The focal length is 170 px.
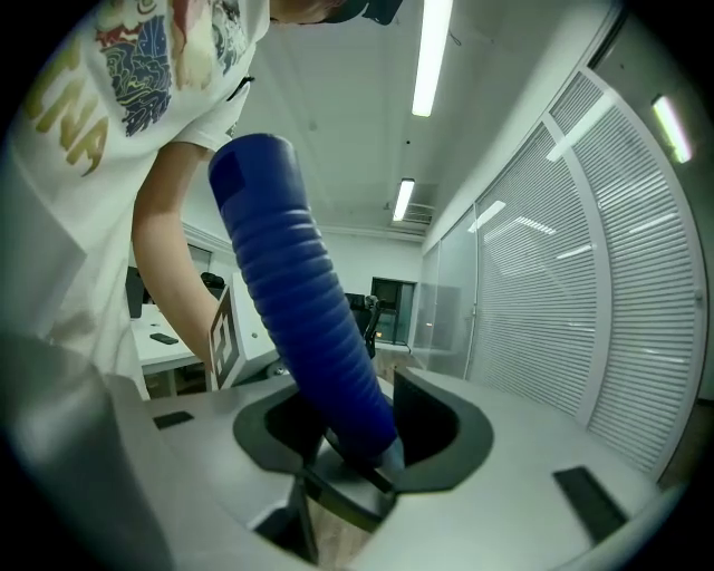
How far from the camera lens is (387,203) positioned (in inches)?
122.63

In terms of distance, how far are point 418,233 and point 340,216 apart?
2195 mm

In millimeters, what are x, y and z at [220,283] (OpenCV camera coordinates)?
(-2691, -25, 2656)

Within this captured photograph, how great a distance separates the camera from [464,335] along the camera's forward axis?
171.1 centimetres

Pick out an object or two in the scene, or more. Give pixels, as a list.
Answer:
- blue grip [300, 312]

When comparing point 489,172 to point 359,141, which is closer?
point 489,172

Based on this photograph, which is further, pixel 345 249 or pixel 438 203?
pixel 345 249

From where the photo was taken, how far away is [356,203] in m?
4.166

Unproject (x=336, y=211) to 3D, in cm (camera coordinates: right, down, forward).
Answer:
(-72.6, -212.4, 457.9)

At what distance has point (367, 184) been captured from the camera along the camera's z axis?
3.439 m

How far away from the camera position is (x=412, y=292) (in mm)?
4593

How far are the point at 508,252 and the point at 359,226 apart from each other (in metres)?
3.717

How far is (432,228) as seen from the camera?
349.0cm

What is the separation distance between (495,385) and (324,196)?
470.9 centimetres

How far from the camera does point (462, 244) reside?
80.79 inches

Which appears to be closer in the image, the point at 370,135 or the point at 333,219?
the point at 370,135

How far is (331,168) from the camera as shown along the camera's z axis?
300.6 centimetres

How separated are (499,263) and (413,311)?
330.5cm
